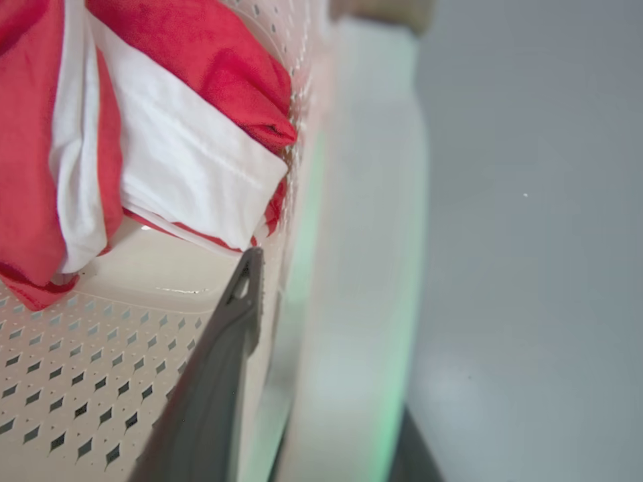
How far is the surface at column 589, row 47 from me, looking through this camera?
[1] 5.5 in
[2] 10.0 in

2

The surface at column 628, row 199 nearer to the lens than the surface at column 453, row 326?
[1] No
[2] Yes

1

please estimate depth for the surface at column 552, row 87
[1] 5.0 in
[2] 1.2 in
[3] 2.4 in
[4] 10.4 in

4

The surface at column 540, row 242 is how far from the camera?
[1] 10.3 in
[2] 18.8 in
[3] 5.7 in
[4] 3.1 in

1

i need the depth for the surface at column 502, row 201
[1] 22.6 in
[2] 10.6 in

2

